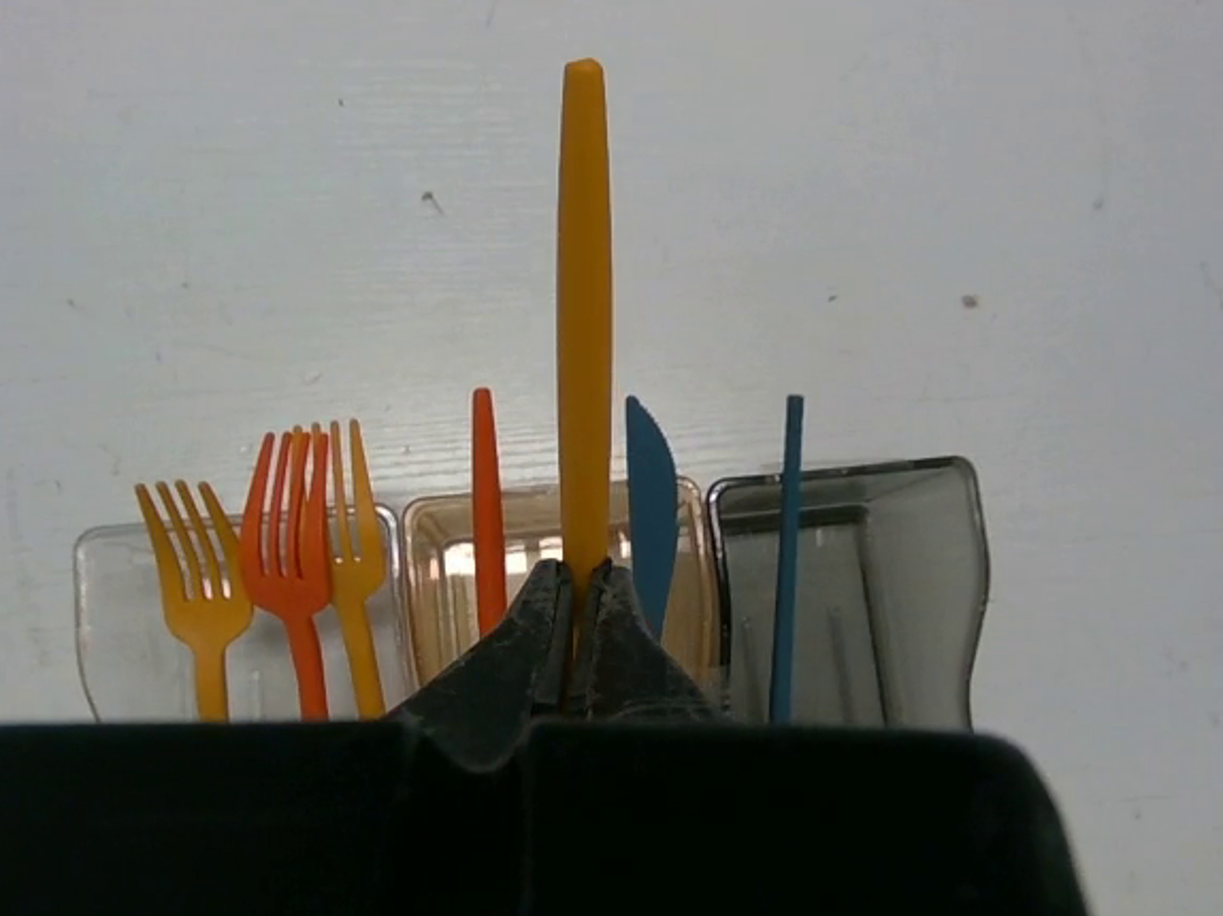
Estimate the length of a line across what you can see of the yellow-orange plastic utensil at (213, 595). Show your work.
Actual span: about 2.1 cm
Edge pixels: (164, 607), (243, 589)
Span in the image = sqrt((243 - 164)^2 + (607 - 589)^2) = 81 px
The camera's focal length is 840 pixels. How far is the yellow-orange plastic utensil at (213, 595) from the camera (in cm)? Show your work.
Distance from the camera = focal length * actual span / span in the image = 840 * 2.1 / 81 = 21.8 cm
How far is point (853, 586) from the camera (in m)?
0.295
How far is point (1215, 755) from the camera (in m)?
0.302
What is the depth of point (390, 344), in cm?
28.9
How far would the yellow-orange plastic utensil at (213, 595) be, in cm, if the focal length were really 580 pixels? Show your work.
Distance from the camera = focal length * actual span / span in the image = 580 * 2.1 / 81 = 15.0 cm
